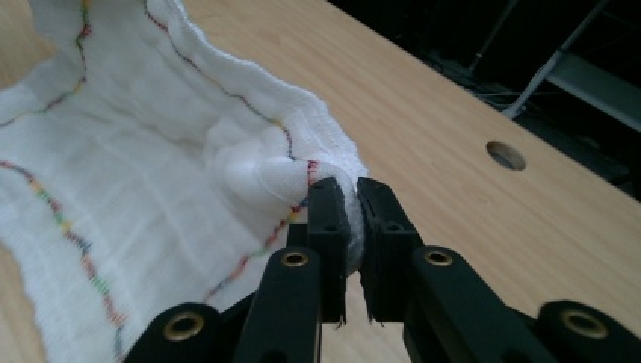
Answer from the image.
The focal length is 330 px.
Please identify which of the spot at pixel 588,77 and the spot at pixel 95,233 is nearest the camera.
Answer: the spot at pixel 95,233
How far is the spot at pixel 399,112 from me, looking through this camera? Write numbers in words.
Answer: three hundred ninety millimetres
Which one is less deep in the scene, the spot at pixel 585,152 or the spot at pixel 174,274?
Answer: the spot at pixel 174,274
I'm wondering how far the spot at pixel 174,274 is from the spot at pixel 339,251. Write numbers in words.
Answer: one hundred fifty-eight millimetres
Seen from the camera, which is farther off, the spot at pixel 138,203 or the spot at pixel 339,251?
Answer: the spot at pixel 138,203
